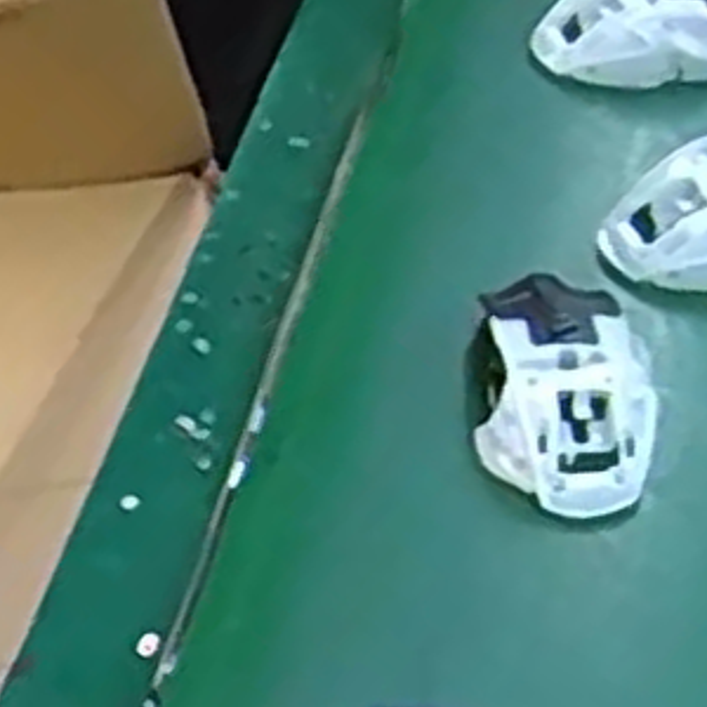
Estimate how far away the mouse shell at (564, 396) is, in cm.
58.7
